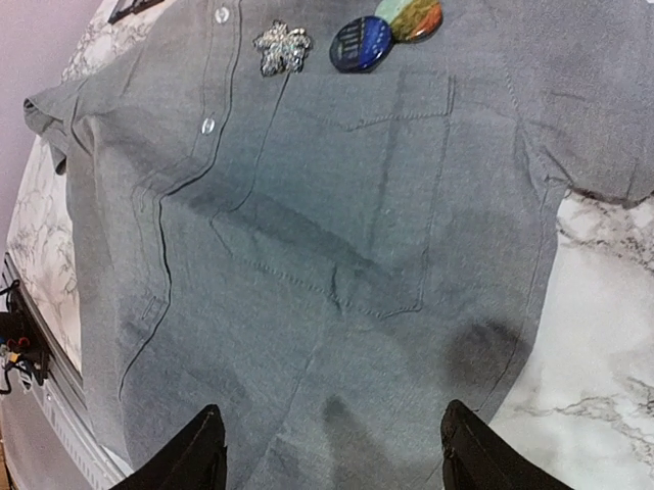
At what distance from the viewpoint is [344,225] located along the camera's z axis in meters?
0.18

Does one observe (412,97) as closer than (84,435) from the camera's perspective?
Yes

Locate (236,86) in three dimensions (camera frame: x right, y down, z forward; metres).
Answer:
(-0.066, -0.113, 0.228)

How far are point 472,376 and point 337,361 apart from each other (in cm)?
6.9

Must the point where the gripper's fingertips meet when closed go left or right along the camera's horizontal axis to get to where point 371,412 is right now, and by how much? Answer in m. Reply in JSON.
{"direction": "right", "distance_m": 0.021}

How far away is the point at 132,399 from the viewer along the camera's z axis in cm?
18.6

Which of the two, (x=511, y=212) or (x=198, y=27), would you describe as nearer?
(x=511, y=212)

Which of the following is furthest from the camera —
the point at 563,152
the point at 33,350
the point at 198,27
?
the point at 33,350

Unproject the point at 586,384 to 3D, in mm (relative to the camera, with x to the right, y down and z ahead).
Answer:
(123, 68, 126)

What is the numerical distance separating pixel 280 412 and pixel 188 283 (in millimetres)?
95

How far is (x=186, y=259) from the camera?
0.641 feet

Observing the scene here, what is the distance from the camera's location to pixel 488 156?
6.13 inches

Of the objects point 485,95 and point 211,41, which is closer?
point 485,95

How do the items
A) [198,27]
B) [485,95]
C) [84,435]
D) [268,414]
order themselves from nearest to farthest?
[485,95]
[268,414]
[198,27]
[84,435]

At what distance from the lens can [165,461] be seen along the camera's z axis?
61 mm

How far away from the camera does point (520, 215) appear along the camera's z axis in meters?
0.15

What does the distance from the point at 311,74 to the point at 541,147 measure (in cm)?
14.6

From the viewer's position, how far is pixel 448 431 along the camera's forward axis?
8.7 cm

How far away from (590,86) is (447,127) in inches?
3.33

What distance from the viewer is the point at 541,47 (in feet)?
0.49

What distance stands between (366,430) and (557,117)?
0.618 ft

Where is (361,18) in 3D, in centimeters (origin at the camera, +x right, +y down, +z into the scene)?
(2.1, -14.4, 19.2)

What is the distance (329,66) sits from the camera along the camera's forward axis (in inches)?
8.08

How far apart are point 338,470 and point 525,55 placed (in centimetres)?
25.5

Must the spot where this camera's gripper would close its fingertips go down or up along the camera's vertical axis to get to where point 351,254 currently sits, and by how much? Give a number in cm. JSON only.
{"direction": "up", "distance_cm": 4.7}

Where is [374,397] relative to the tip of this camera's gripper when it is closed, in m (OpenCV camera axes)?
(0.022, 0.026, 0.072)

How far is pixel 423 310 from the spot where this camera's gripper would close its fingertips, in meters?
0.08
